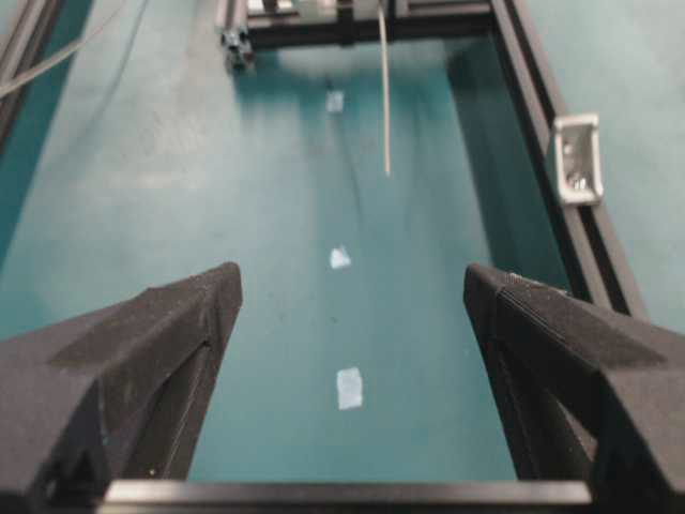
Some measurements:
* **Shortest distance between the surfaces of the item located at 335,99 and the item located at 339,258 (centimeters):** 11
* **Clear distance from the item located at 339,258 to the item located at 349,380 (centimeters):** 6
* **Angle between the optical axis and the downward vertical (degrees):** 39
